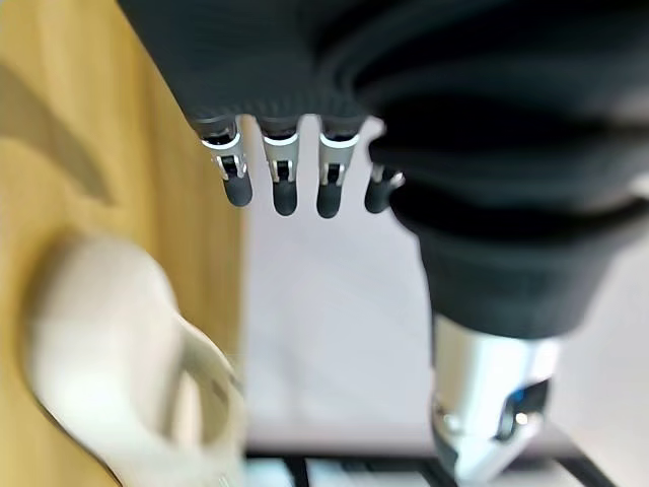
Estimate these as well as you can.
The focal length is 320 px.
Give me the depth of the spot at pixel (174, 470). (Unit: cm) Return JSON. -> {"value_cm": 20.9}
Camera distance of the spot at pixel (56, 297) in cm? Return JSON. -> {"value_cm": 14.8}
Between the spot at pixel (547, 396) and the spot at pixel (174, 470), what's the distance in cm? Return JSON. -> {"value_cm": 22.7}
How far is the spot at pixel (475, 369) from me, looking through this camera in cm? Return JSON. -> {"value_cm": 8.0}
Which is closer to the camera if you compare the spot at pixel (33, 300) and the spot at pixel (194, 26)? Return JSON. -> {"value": "spot at pixel (194, 26)"}
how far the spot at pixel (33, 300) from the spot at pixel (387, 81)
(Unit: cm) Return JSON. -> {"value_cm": 17.8}
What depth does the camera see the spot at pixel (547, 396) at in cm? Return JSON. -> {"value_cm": 8.8}
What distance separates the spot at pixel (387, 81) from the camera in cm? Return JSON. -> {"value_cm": 5.5}
